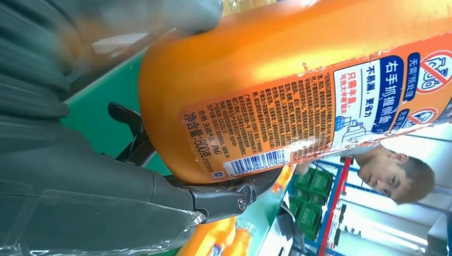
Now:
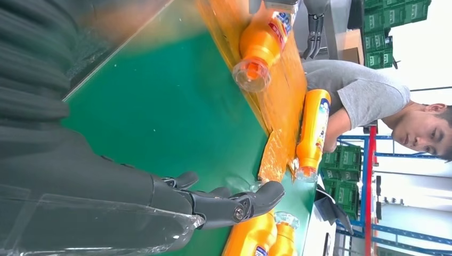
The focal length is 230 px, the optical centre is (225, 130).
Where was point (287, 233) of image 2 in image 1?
[244, 238]
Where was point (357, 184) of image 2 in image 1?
[322, 208]
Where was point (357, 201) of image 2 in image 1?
[319, 224]
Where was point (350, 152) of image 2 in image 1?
[323, 177]
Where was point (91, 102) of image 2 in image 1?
[105, 95]
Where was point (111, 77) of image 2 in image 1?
[125, 76]
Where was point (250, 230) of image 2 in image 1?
[212, 229]
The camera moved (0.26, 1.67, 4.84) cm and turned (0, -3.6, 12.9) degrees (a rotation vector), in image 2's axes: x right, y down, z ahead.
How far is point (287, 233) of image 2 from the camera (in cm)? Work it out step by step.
Same point in image 1: (244, 238)
Lens distortion: small
Without the rotation = (244, 238) rotated by (0, 3.6, -12.9) degrees = (282, 230)
Parallax in x = 282 − 287 = -5 px, too small to triangulate
Depth ≈ 49.3 cm
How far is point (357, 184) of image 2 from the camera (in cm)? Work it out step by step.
Same point in image 1: (322, 208)
Lens distortion: small
Without the rotation = (322, 208) rotated by (0, 3.6, -12.9) degrees = (355, 184)
Parallax in x = 355 − 357 = -2 px, too small to triangulate
Depth ≈ 249.7 cm
